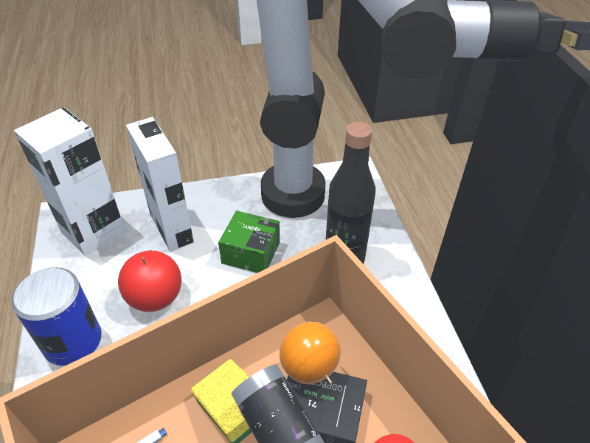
Input: In the real world, how wide is the box at (72,178)? Use inches. Leave out the unit.
Output: 3.7
Input: Estimate the distance from the camera to the plug at (154,436). Use inches. Leave out the unit.
Output: 23.5
Input: Depth comparison between the box at (72,178) and the can at (57,315): which is farther?
Output: box
